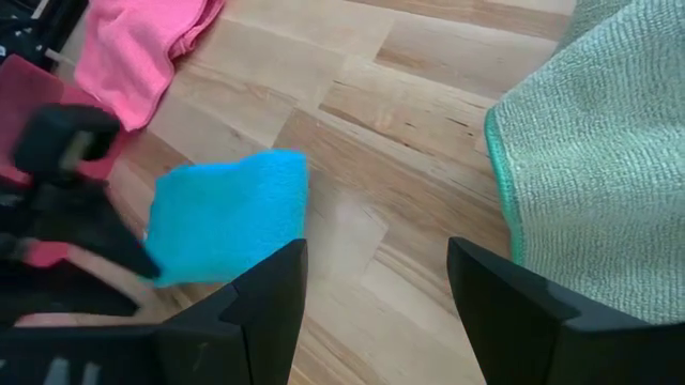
**Question:** Which direction and how far sideways to align the fingertips with the pale green towel at (x=585, y=124) (inches)?
**Answer:** About 3.5 inches to the right, I think.

**Question:** how far left right up down to get on the hot pink towel at (x=141, y=31)
In inches, please.
**Answer:** 9.0 inches to the left and 3.5 inches up, roughly.

**Question:** Sighting down the gripper, is the teal towel at (x=260, y=193) within 1 inch of that line? Reply YES or NO.
**Answer:** NO

**Question:** What's the forward offset of the hot pink towel at (x=141, y=31) from the fingertips along the tool axis (inches)?
**Answer:** Around 11.8 inches forward.

